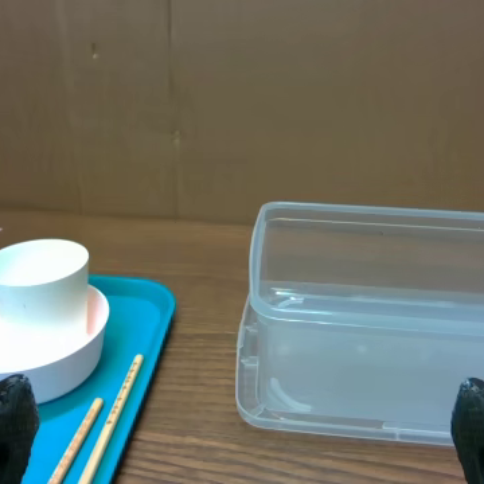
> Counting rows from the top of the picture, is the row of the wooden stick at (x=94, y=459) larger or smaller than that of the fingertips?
larger
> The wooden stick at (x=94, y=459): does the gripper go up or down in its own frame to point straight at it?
down
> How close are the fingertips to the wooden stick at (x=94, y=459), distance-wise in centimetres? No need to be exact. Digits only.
23
